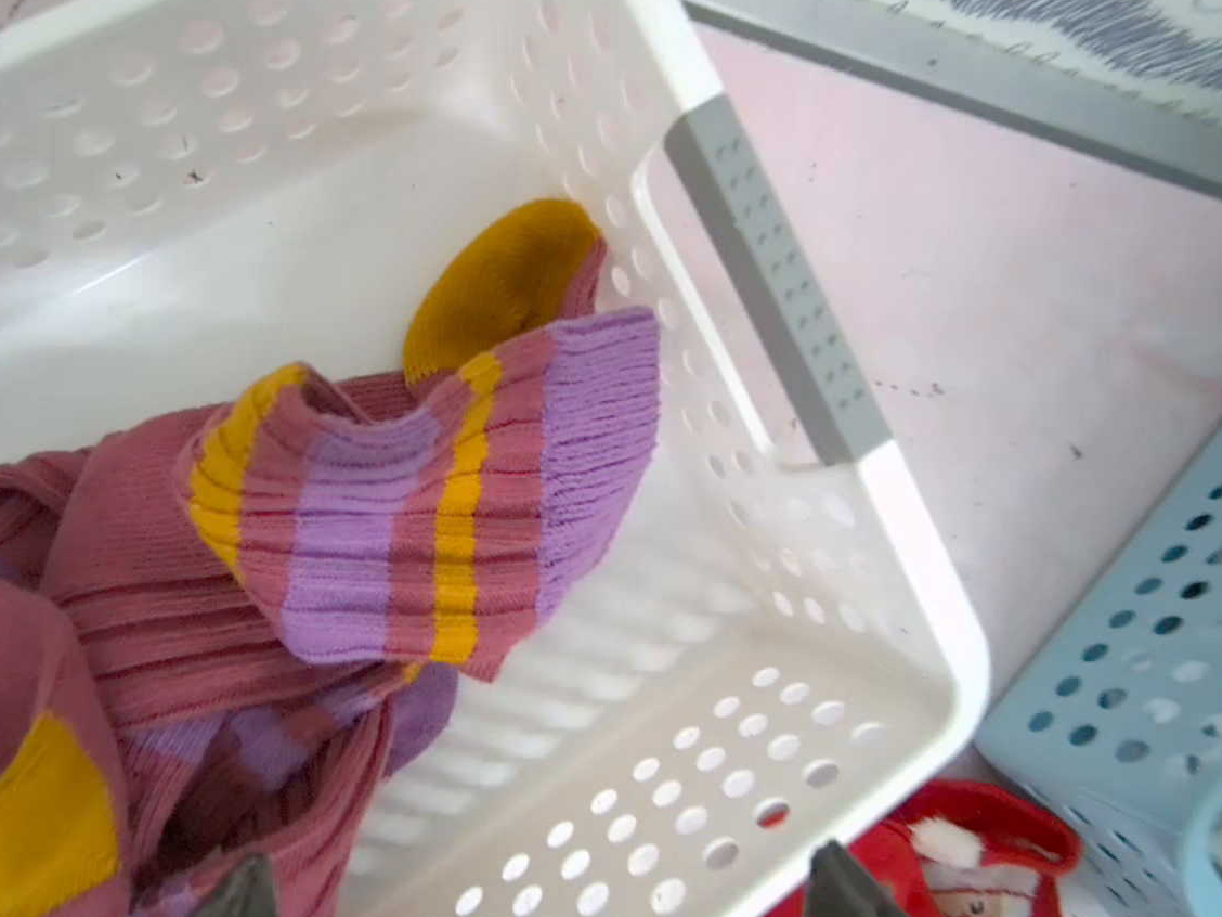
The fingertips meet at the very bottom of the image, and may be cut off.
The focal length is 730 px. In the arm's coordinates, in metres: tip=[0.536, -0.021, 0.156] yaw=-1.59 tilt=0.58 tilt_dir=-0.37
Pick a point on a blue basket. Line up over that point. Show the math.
Blue basket: pixel (1146, 720)
Spot straight below the gripper: (455, 698)
Offset right in the image ≈ 0.192 m
Offset up in the image ≈ -0.007 m
Image right, in the arm's axes = (cos(yaw), sin(yaw)) = (cos(-1.59), sin(-1.59)) = (-0.019, -1.000)
Image up, in the arm's axes = (-sin(yaw), cos(yaw)) = (1.000, -0.019)
Move = offset right × image right + offset up × image up = 0.192 × (-0.019, -1.000) + (-0.007) × (1.000, -0.019) = (-0.011, -0.192) m
Target = tip + move = (0.536, -0.021) + (-0.011, -0.192) = (0.525, -0.213) m
Distance to move = √((-0.011)² + (-0.192)²) = 0.192 m
Lined up already (within 0.02 m)? 0.192 ≥ 0.02, so no
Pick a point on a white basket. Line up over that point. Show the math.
White basket: pixel (244, 141)
Spot straight below the gripper: (455, 698)
Offset right in the image ≈ -0.057 m
Offset up in the image ≈ 0.137 m
Image right, in the arm's axes = (cos(yaw), sin(yaw)) = (cos(-1.59), sin(-1.59)) = (-0.019, -1.000)
Image up, in the arm's axes = (-sin(yaw), cos(yaw)) = (1.000, -0.019)
Move = offset right × image right + offset up × image up = -0.057 × (-0.019, -1.000) + 0.137 × (1.000, -0.019) = (0.138, 0.054) m
Target = tip + move = (0.536, -0.021) + (0.138, 0.054) = (0.674, 0.033) m
Distance to move = √(0.138² + 0.054²) = 0.148 m
Lined up already (within 0.02 m)? 0.148 ≥ 0.02, so no
